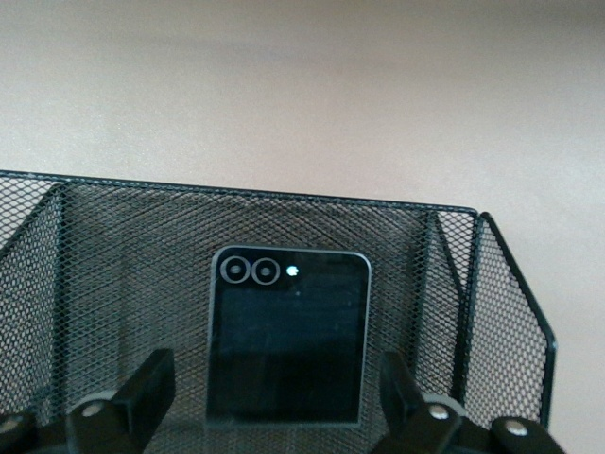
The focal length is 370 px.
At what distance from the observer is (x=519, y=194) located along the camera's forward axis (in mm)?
261

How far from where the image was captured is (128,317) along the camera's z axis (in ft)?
0.782

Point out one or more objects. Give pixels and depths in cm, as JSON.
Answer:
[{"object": "small black phone", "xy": [286, 338], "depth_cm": 16.6}]

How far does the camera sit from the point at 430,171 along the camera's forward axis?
0.831 feet

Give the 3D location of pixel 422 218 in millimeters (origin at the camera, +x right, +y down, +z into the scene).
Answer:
(81, -7, 252)

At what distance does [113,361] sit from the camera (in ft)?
0.786

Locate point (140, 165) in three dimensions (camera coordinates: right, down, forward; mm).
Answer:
(-106, -41, 234)

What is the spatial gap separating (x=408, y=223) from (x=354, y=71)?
0.359 feet

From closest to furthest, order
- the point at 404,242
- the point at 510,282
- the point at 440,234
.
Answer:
the point at 510,282, the point at 440,234, the point at 404,242

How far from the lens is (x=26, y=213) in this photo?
20.5cm

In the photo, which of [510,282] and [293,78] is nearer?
[510,282]

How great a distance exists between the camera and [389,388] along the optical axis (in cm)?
13.1

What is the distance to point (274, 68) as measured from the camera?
0.239 meters

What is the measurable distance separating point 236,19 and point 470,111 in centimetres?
17.0

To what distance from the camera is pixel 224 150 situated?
0.239 metres

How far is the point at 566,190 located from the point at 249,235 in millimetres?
231

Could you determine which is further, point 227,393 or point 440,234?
point 440,234

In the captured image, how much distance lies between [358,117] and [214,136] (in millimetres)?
97
